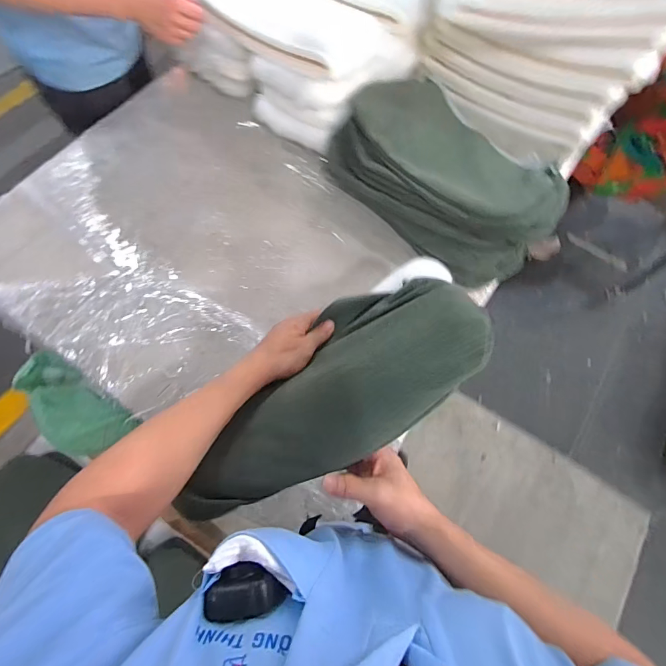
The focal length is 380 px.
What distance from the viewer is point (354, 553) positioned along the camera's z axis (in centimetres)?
38.4

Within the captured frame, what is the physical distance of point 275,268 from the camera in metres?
0.820

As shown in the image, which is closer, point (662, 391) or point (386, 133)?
point (386, 133)

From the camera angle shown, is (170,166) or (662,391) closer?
(170,166)

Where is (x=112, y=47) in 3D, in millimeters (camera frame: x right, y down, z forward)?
(-497, -643, 850)

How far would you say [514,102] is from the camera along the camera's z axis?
95.9 centimetres

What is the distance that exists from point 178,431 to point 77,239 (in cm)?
64.6

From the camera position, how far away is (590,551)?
135.9cm

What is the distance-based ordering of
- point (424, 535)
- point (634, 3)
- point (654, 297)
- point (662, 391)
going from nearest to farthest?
point (424, 535), point (634, 3), point (662, 391), point (654, 297)

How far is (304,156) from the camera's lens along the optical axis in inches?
35.85

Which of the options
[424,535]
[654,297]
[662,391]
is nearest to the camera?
[424,535]

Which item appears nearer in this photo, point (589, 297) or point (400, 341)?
point (400, 341)

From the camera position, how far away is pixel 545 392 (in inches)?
61.52

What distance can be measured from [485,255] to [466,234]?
6.2cm

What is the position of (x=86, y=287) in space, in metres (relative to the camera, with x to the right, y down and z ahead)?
(-0.510, -0.095, 0.781)

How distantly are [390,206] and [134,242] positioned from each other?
563 mm

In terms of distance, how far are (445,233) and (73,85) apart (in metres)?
0.952

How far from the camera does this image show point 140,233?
2.715 ft

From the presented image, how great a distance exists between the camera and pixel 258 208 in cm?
87.0

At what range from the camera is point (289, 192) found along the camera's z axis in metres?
0.898

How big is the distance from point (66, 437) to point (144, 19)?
0.846 m

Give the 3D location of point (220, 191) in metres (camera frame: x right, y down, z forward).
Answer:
(-0.266, -0.334, 0.891)

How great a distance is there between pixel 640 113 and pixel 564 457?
1.232m
